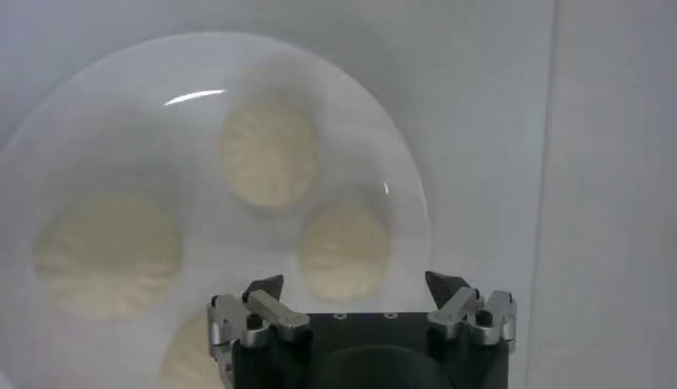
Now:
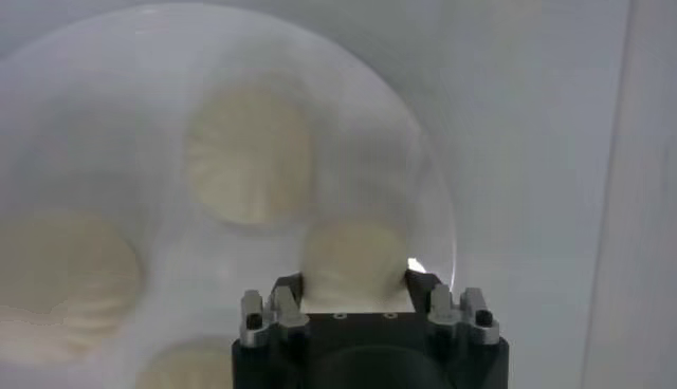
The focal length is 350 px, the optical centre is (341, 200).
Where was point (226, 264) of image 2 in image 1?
[245, 241]
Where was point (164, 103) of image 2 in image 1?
[199, 107]
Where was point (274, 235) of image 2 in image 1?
[284, 217]
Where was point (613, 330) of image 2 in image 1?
[549, 300]
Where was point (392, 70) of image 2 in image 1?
[376, 87]
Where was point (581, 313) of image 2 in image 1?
[525, 287]
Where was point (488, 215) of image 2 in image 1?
[451, 205]
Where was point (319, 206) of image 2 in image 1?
[320, 195]
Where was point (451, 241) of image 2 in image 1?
[424, 223]
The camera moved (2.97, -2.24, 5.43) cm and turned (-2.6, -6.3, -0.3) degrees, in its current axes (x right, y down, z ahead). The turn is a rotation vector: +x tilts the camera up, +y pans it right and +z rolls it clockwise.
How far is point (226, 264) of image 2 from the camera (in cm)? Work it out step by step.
Same point in image 1: (245, 241)
Lens distortion: small
Corrected for the turn = (245, 241) rotated by (2.6, 6.3, 0.3) degrees = (285, 224)
Shift in x = 285 - 226 = 59 px
Pixels from centre = 285 - 341 = -56 px
Depth = (focal length * move right - pixels from centre * move ahead) / shift = (350 * 2.97 - (-56) * 5.43) / 59 = (1039.5 - (-304.08)) / 59 = 1343.58 / 59 = 22.8 cm
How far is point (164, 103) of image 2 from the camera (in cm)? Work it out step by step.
Same point in image 1: (199, 107)
Lens distortion: small
Corrected for the turn = (199, 107) rotated by (2.6, 6.3, 0.3) degrees = (241, 93)
Shift in x = 241 - 164 = 77 px
Pixels from centre = 241 - 341 = -100 px
Depth = (focal length * move right - pixels from centre * move ahead) / shift = (350 * 2.97 - (-100) * 5.43) / 77 = (1039.5 - (-543)) / 77 = 1582.5 / 77 = 20.6 cm
